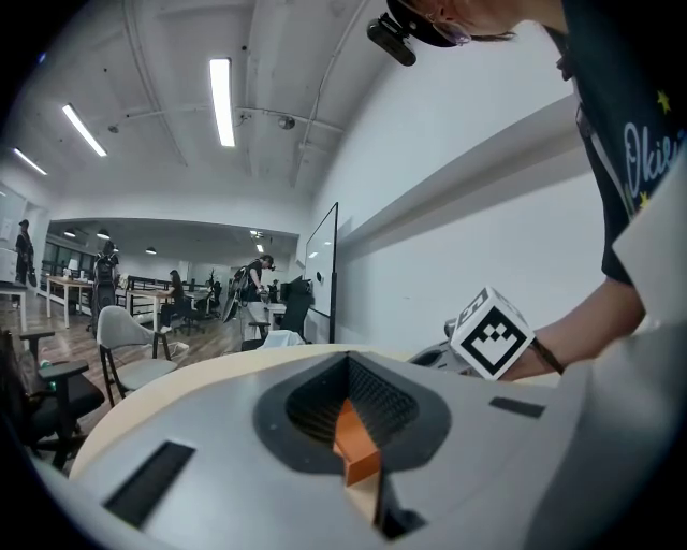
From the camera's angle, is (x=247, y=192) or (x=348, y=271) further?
(x=247, y=192)

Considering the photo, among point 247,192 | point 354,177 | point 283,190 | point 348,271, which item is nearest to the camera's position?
point 354,177

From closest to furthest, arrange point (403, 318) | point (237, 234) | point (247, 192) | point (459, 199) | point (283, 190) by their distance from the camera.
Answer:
1. point (459, 199)
2. point (403, 318)
3. point (247, 192)
4. point (283, 190)
5. point (237, 234)

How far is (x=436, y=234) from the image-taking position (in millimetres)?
713

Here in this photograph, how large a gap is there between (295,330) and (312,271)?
2.062 ft

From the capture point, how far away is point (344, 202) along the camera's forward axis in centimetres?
146.7

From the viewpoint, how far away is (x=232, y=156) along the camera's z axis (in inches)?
83.25

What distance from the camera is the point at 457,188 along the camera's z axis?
59.3cm

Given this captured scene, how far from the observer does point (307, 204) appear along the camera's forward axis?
3116mm

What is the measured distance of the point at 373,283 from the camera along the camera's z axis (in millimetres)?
1183

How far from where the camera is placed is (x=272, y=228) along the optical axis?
278.5 cm

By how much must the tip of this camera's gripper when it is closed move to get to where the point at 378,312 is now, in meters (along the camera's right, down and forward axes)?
(0.227, 0.203, 0.972)

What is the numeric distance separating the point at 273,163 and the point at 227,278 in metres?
3.489

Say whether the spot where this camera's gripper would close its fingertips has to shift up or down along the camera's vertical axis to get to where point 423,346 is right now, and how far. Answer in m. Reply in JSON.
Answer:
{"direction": "down", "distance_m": 0.300}

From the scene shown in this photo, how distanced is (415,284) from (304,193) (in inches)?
122.74

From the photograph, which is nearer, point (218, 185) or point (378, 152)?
point (378, 152)

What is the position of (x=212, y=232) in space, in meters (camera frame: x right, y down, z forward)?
(-3.920, -1.256, 3.945)

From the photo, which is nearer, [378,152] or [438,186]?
[438,186]

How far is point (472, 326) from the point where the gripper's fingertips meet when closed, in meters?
0.110

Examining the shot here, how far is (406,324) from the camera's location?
0.840 m

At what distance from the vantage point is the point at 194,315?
8.114 feet

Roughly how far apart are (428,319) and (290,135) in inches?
108.44

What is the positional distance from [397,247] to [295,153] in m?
2.459

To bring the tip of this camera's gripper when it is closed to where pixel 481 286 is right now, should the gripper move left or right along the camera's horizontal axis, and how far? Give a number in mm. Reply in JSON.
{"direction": "right", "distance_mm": 508}

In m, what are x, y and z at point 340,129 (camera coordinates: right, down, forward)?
(-0.041, -1.815, 1.617)

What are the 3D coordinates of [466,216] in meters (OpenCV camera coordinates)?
(0.517, -0.247, 0.568)

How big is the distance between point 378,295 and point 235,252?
4.789 m
